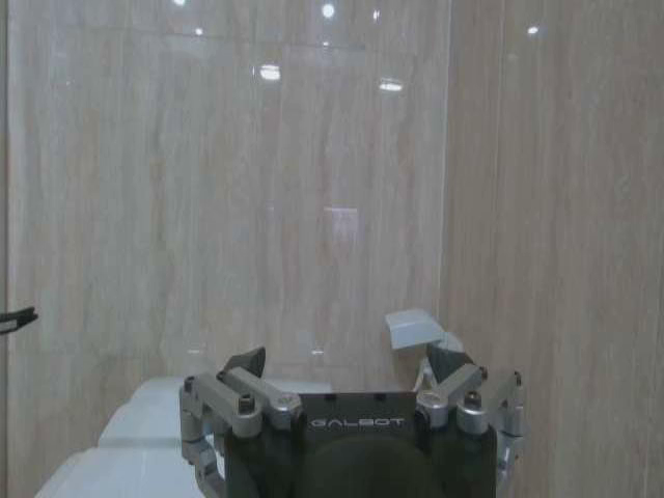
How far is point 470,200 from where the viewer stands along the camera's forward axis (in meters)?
0.693

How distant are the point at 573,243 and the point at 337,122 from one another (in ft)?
1.878

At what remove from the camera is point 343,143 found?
843 millimetres

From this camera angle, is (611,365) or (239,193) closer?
(611,365)

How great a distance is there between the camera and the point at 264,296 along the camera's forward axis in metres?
0.819

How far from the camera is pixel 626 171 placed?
341 mm

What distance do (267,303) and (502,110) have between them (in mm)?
587

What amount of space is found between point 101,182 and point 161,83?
0.231 metres

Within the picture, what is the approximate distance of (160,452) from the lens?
0.542 metres

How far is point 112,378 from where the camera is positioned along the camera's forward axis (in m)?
0.795

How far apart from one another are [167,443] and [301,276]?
1.271 ft

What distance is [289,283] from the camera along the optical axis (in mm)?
823

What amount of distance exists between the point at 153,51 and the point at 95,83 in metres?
0.149

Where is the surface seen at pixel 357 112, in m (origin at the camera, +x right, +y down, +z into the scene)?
(0.059, -0.267, 0.848)

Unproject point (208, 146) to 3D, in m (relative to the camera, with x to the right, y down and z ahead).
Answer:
(-0.309, -0.196, 0.822)

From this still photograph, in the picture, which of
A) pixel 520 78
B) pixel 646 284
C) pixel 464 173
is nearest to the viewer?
pixel 646 284

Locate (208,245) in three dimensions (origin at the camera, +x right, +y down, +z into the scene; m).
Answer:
(-0.306, -0.014, 0.814)

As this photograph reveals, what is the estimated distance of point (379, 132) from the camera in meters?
0.850

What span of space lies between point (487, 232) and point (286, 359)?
498mm

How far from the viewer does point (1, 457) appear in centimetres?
78.1

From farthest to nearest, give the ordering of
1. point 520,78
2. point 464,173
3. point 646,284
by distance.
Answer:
1. point 464,173
2. point 520,78
3. point 646,284

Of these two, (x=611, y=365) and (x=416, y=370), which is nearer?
(x=611, y=365)

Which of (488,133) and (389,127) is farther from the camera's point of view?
(389,127)
